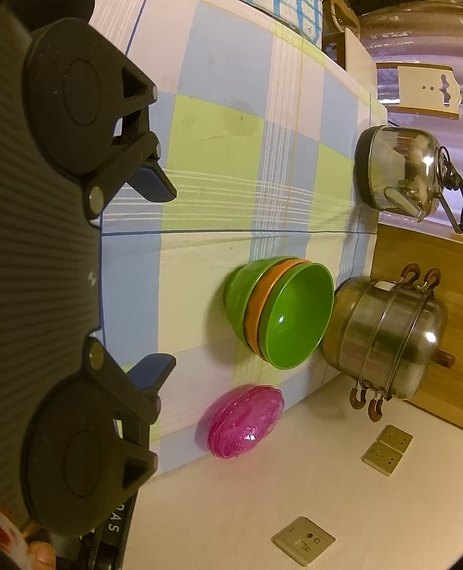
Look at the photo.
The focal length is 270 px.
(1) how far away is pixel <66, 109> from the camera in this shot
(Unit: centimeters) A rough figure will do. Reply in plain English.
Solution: Looks like 4 centimeters.
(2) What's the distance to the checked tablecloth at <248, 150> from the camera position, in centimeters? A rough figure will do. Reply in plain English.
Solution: It's about 36 centimeters away.
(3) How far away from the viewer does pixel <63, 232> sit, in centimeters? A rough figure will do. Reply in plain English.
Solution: Looks like 5 centimeters.
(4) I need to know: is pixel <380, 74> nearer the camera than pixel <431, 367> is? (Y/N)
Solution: N
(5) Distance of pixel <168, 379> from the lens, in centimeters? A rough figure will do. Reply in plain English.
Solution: 38 centimeters.
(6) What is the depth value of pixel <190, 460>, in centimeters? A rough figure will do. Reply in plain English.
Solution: Maybe 46 centimeters.
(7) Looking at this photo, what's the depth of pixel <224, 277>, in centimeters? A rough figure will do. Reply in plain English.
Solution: 39 centimeters from the camera.
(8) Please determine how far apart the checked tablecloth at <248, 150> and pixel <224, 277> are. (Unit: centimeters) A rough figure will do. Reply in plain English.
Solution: Approximately 19 centimeters.
